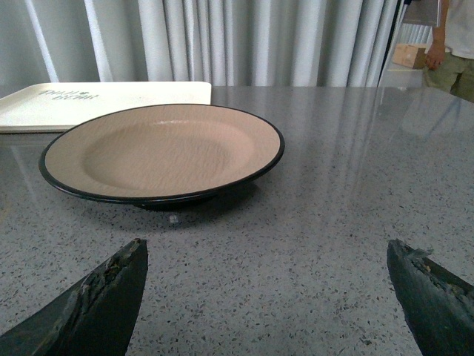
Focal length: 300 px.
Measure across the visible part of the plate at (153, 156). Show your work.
True size ≈ 21.0 cm
Edges: (43, 176), (282, 136)
Size in the image = √((282 − 43)² + (176 − 136)²) = 242 px
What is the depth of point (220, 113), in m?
0.363
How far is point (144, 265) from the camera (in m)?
0.099
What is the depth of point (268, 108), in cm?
54.9
